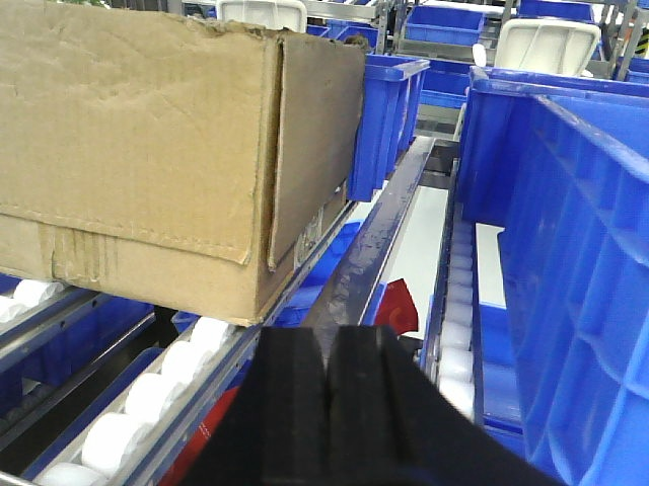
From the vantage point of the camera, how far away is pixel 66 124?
0.32 m

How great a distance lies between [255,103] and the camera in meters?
0.29

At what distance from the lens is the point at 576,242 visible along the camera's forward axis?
10.36 inches

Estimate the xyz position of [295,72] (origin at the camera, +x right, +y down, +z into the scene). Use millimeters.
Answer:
(-18, -96, 310)

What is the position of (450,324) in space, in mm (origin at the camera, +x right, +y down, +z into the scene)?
(103, 80, 410)

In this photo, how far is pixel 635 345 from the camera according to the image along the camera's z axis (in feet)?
0.61

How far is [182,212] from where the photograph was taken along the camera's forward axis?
1.055ft

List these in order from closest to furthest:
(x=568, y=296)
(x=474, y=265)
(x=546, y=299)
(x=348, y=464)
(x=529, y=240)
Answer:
(x=348, y=464) → (x=568, y=296) → (x=546, y=299) → (x=529, y=240) → (x=474, y=265)

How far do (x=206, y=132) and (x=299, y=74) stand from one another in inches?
2.80

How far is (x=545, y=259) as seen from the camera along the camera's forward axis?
33.1 cm

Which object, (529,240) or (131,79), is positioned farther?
(529,240)

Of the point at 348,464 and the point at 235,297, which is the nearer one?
the point at 348,464

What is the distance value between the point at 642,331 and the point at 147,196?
27.5cm

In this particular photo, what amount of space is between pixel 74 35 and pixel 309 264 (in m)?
0.28

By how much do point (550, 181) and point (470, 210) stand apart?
27.3 cm

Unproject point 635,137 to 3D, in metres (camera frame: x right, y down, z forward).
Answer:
(0.321, -0.093, 0.521)

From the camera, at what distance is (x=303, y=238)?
43.8 centimetres

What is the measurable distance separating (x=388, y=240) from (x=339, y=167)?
0.10 metres

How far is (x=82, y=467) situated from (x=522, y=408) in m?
0.24

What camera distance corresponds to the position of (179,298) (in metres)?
0.35

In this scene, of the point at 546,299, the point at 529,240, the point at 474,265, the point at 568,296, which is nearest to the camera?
the point at 568,296

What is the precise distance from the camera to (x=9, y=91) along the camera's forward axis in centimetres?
32.3

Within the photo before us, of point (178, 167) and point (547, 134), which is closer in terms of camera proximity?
point (178, 167)
